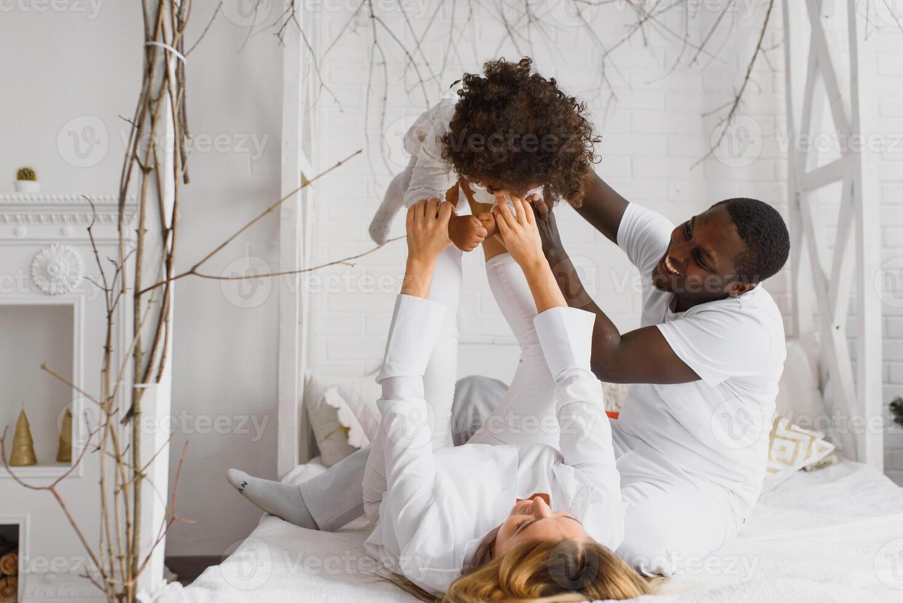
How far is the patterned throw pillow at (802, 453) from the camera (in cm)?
216.6
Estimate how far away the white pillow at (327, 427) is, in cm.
221.7
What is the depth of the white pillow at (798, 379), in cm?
252.0
